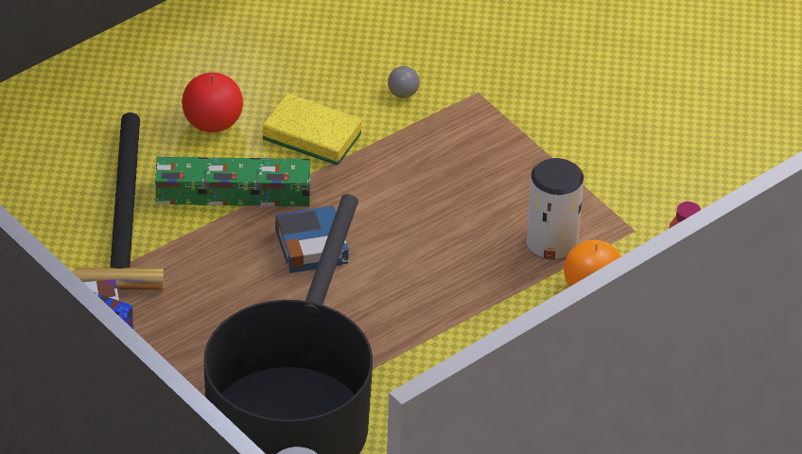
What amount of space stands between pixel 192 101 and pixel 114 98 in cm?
13.9

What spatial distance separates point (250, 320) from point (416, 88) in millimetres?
553

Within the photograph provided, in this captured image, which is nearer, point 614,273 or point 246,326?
point 614,273

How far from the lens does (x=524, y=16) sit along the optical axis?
185.22 inches

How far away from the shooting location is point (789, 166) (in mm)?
3629

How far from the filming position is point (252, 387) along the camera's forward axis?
418.2 cm

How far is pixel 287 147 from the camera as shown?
449.6cm

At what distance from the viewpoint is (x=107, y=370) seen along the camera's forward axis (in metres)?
3.69

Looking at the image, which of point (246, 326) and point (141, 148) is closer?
point (246, 326)

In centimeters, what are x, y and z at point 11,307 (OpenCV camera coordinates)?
(-43.2, 9.0, 382.2)

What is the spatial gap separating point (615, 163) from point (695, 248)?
36.58 inches

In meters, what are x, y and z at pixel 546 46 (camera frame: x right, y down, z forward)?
(0.197, -0.244, 4.660)

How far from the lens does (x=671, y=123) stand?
455.5 cm

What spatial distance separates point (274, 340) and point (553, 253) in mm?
401

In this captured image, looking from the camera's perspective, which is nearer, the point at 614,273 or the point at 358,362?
the point at 614,273

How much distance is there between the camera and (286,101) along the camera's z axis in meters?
4.52

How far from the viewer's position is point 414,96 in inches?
180.28
